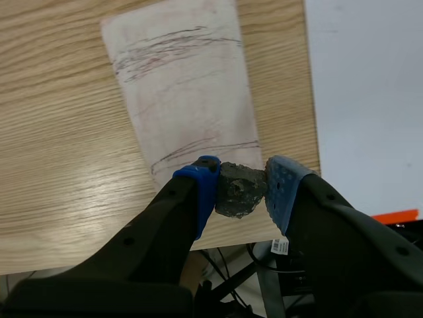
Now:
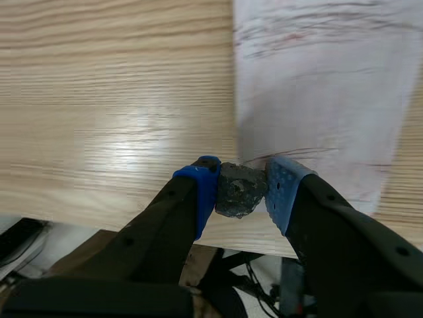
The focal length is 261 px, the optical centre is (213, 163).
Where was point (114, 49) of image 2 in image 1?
[26, 96]
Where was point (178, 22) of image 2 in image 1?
[72, 65]
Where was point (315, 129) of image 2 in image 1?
[194, 125]
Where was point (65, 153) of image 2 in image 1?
[2, 198]
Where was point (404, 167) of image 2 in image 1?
[276, 142]
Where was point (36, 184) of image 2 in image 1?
out of view
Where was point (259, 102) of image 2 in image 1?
[146, 113]
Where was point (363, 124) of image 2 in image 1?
[226, 114]
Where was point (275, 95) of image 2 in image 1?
[156, 105]
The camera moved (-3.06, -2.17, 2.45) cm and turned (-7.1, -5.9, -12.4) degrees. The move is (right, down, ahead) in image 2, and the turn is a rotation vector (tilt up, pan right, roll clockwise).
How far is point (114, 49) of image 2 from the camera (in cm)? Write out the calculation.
Match in image 1: (26, 96)
Lens distortion: small
Corrected for the turn = (26, 96) rotated by (7.1, 5.9, 12.4) degrees = (77, 30)
Disparity in x = 77 - 114 = -37 px
Pixels from centre = 77 - 213 = -136 px
Depth = (focal length * move right - pixels from centre * move ahead) / disparity = (261 * (-3.06) - (-136) * 2.45) / (-37) = (-798.66 - (-333.2)) / (-37) = -465.46 / (-37) = 12.6 cm
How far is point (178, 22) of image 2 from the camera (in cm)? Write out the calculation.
Match in image 1: (72, 65)
Lens distortion: small
Corrected for the turn = (72, 65) rotated by (7.1, 5.9, 12.4) degrees = (125, 6)
Disparity in x = 125 - 178 = -53 px
Pixels from centre = 125 - 213 = -88 px
Depth = (focal length * move right - pixels from centre * move ahead) / disparity = (261 * (-3.06) - (-88) * 2.45) / (-53) = (-798.66 - (-215.6)) / (-53) = -583.06 / (-53) = 11.0 cm
